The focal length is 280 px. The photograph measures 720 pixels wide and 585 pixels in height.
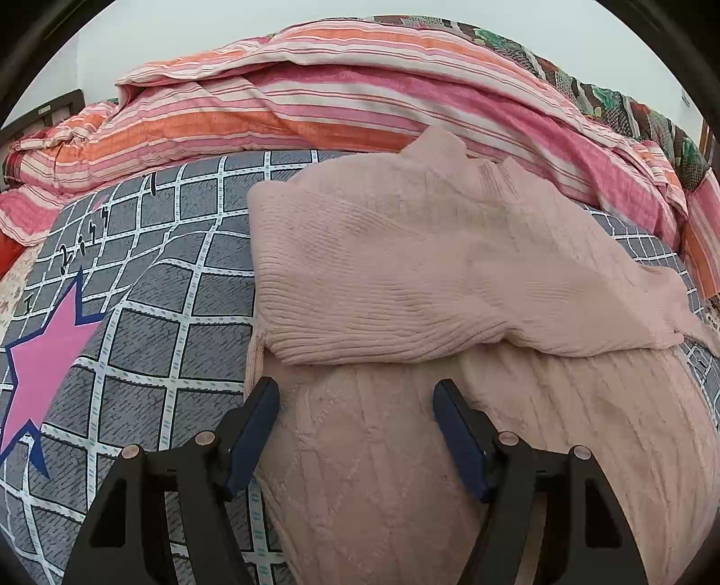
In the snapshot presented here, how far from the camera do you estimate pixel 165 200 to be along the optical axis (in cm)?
19.2

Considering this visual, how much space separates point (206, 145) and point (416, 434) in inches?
14.67

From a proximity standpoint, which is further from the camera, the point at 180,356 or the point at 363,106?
the point at 363,106

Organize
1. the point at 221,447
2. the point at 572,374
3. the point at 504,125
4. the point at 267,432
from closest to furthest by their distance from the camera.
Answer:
the point at 221,447 → the point at 267,432 → the point at 572,374 → the point at 504,125

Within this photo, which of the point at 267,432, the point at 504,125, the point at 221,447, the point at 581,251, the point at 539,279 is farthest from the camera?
the point at 504,125

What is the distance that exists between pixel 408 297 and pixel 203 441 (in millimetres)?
107

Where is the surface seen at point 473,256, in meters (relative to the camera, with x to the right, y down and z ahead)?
(0.074, -0.035, 0.161)

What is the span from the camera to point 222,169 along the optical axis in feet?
0.663

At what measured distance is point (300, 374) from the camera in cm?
11.6

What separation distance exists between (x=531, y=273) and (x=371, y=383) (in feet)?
0.434

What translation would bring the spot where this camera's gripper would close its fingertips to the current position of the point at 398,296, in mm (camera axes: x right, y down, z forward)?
(20, -43, 2)

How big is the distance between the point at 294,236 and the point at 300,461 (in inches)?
4.77

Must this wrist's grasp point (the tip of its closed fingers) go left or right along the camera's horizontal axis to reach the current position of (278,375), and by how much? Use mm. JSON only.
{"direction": "left", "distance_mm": 34}

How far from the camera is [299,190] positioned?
0.594ft

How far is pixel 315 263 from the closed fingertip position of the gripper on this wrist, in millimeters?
67

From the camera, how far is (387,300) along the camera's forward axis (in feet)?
0.428

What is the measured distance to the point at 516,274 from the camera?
6.12 inches

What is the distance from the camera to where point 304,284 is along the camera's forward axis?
0.451 ft

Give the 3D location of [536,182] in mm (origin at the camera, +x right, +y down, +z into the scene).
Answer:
(197, -142, 230)

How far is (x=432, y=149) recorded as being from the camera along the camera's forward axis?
8.54 inches

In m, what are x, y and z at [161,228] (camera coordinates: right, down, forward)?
(-0.169, -0.073, 0.189)

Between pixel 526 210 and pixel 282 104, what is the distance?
280 millimetres

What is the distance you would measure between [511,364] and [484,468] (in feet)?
0.225

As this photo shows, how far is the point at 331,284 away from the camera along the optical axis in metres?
0.138

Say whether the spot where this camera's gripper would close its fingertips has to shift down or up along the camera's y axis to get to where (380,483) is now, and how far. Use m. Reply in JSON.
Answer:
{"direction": "down", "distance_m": 0.027}

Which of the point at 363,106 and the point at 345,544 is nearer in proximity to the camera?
the point at 345,544

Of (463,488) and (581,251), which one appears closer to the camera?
(463,488)
